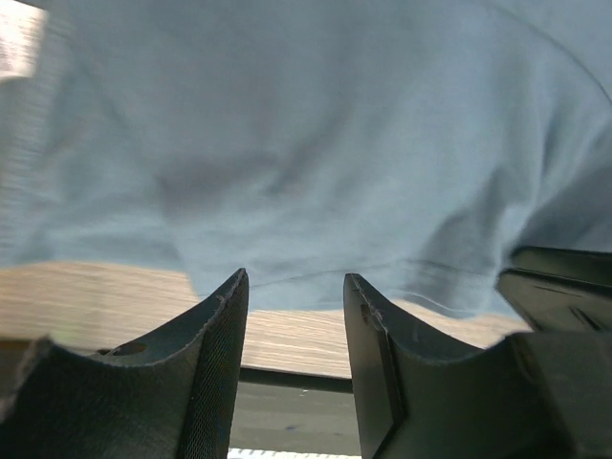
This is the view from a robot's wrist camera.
> Would you say the white label near (x=22, y=21) is left or right of the gripper?
Left
> Would you say the cloth near (x=398, y=142) is left or right of the gripper?
Right
> How far ahead, along the approach direction, is the cloth near (x=398, y=142) from the gripper fingers? (in cm)
5.7 cm
> How far in front of the end effector tip, along its axis, is the white label near (x=22, y=21)? (in cm)
5.7 cm
